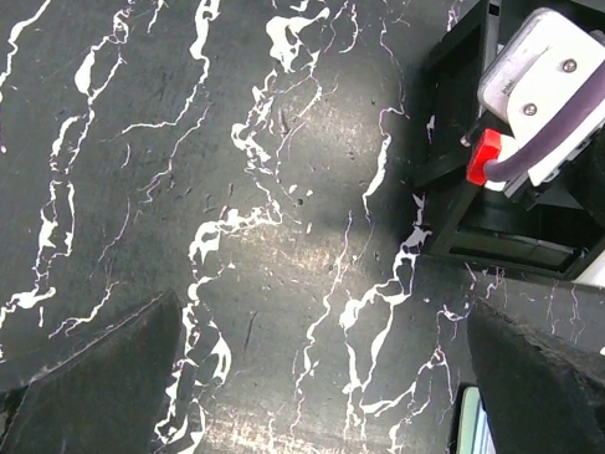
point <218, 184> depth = 31.7 cm
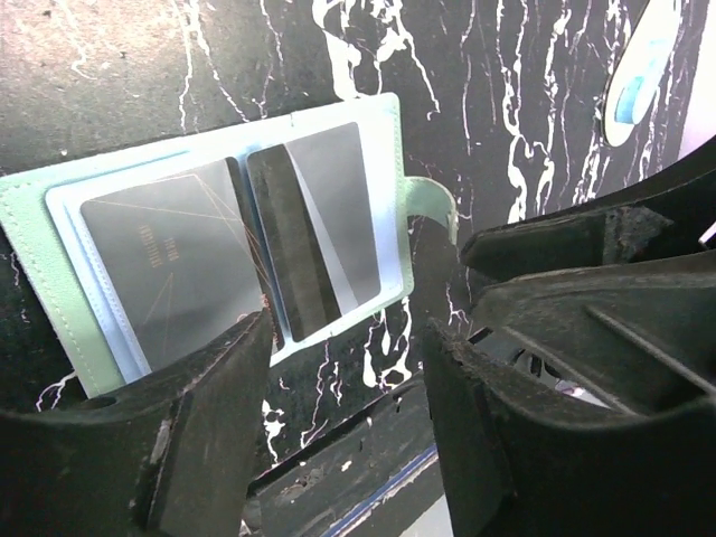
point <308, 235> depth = 18.5 cm
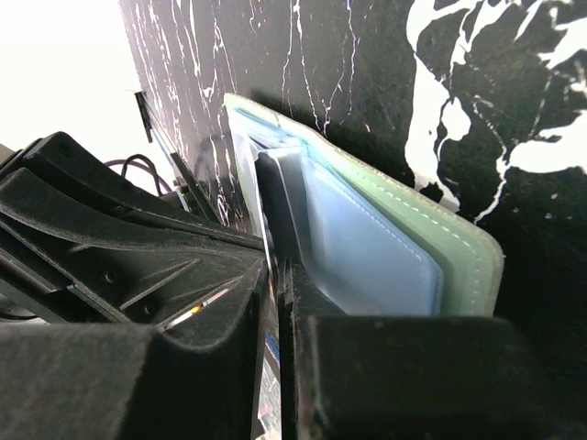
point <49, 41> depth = 51.3 cm
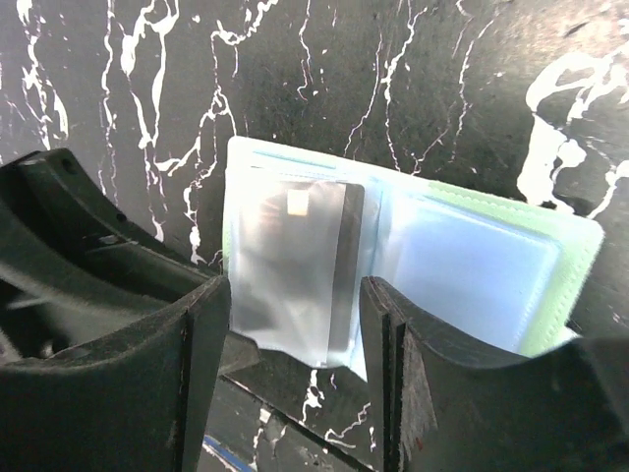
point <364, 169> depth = 16.4 cm
